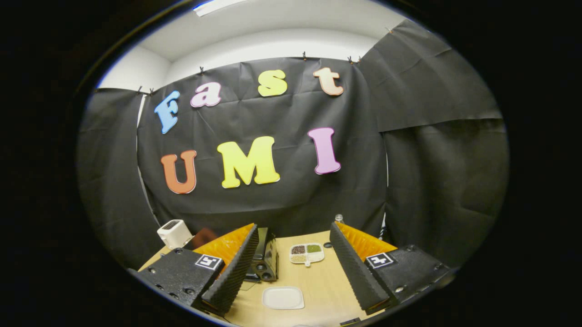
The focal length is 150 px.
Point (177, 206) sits 28.1 inches from the camera.
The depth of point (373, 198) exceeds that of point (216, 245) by 30.8 inches.
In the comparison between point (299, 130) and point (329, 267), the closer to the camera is point (329, 267).
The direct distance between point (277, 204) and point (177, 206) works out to 27.4 inches.
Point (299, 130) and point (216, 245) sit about 33.3 inches from each other.
